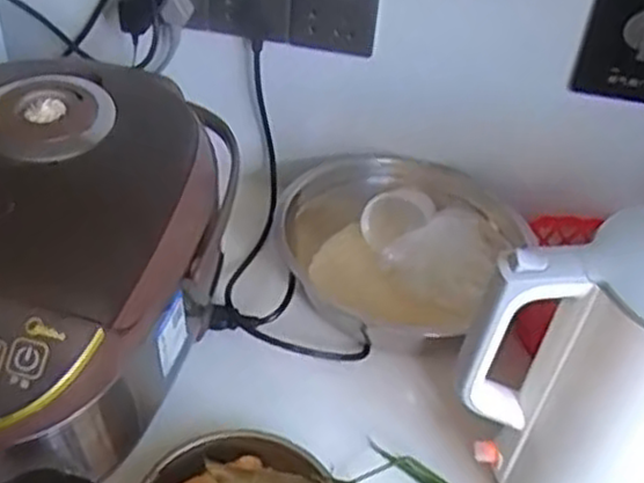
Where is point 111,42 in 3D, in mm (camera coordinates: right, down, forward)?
(-232, -221, 861)

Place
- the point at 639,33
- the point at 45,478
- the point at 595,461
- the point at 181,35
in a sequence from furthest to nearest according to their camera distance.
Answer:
the point at 181,35 → the point at 639,33 → the point at 595,461 → the point at 45,478

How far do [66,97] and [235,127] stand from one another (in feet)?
0.937

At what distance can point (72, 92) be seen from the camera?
2.004 ft

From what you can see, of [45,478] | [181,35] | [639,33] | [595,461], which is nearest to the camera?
[45,478]

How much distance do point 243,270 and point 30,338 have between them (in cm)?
35.0

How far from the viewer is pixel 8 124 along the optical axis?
0.586 meters

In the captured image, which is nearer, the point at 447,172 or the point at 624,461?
the point at 624,461

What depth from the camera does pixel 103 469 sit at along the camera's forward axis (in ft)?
1.888

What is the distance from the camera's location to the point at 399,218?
2.717ft

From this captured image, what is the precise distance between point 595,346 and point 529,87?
0.340 meters

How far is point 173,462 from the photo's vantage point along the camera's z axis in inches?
25.00

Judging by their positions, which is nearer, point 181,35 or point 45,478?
point 45,478

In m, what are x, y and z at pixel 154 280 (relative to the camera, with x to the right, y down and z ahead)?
(-0.116, 0.027, 0.549)

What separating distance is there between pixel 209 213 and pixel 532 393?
275 mm

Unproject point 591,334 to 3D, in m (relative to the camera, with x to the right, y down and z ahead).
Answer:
(0.171, 0.059, 0.522)

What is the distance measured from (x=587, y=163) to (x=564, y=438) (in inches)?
13.72

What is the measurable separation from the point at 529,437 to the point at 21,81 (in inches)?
18.80

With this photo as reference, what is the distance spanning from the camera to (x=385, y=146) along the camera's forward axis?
83.2 cm

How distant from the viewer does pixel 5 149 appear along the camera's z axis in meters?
0.578

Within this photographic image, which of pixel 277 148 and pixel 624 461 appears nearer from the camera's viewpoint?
pixel 624 461

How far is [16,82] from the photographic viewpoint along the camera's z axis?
24.42 inches

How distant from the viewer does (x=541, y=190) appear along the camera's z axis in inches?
33.61
